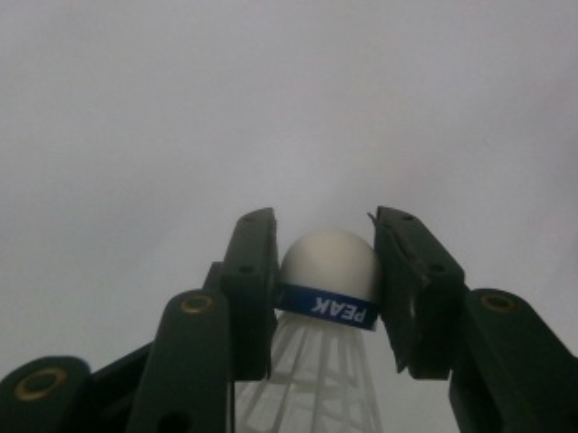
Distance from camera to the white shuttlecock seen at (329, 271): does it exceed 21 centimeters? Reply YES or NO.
NO
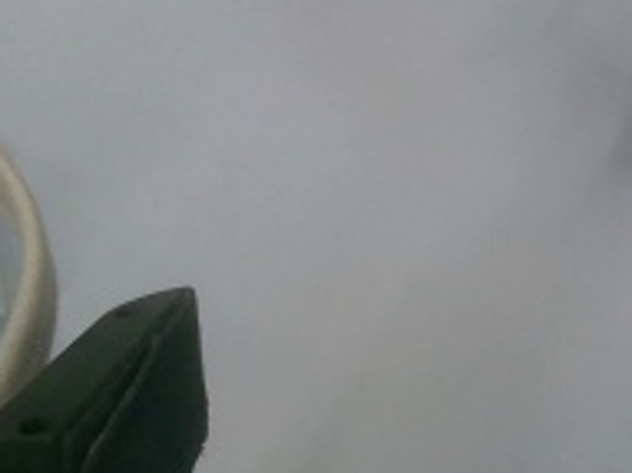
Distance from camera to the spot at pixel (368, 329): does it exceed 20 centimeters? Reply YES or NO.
YES
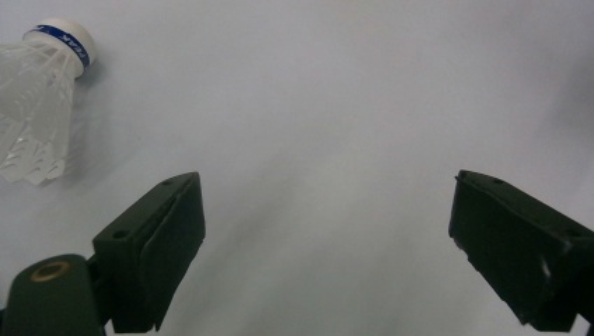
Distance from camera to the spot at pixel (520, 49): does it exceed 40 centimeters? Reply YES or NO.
NO
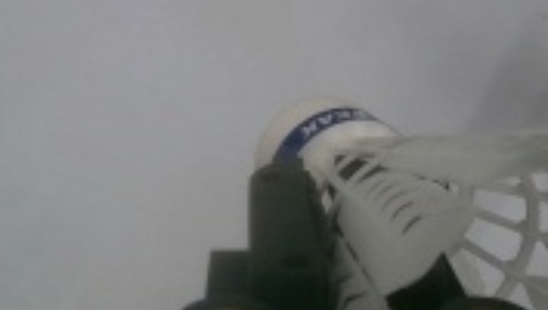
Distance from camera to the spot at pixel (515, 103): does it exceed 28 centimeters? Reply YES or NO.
YES
